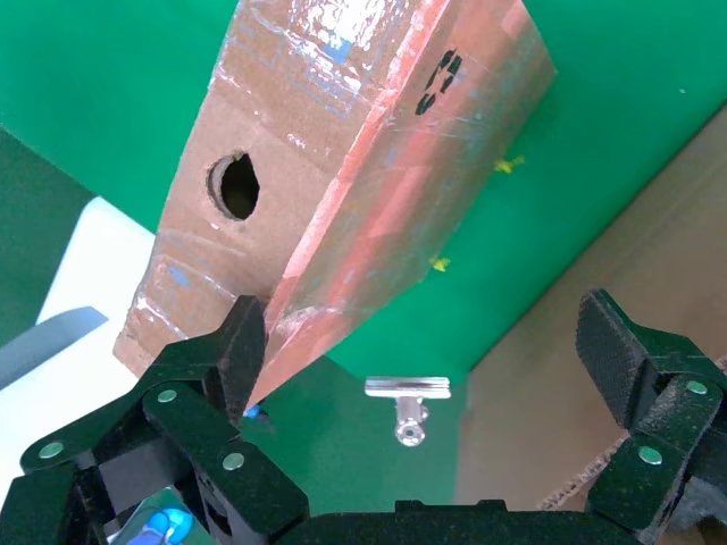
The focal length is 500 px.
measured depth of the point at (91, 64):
412 millimeters
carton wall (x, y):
(702, 227)
